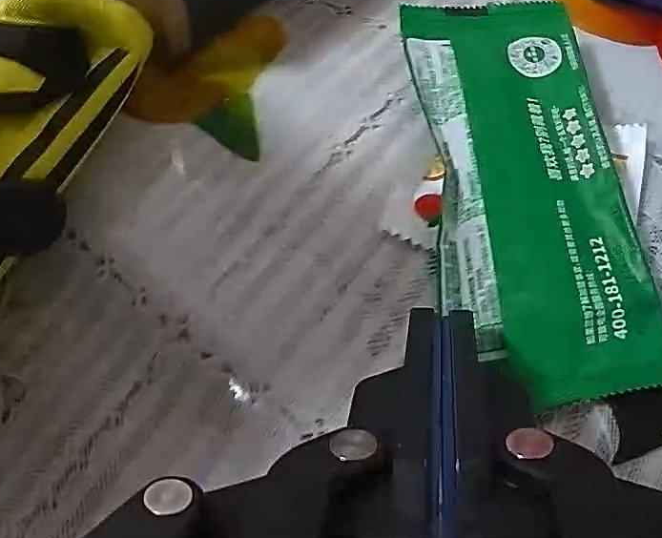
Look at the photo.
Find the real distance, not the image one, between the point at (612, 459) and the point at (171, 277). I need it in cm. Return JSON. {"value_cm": 11.2}
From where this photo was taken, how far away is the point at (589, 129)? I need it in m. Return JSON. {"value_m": 0.145}
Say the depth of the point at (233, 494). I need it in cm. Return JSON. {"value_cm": 7.9}
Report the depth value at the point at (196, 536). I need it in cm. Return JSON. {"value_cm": 6.9}
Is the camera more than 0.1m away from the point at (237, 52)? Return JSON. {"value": true}
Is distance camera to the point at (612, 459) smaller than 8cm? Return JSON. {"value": false}
